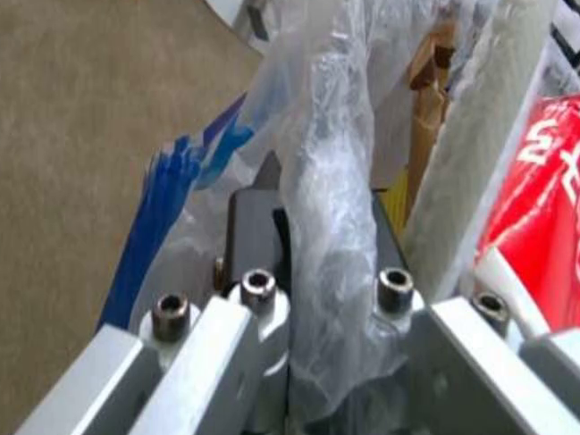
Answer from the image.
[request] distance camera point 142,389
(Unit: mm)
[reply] Roughly 80 millimetres.
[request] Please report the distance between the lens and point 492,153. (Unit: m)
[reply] 0.097 metres or so.
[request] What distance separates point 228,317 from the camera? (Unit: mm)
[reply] About 82 millimetres.
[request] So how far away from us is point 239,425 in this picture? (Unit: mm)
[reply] 84 millimetres or so.
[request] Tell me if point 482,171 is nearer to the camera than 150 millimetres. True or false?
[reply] true
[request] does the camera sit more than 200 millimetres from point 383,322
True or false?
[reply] false
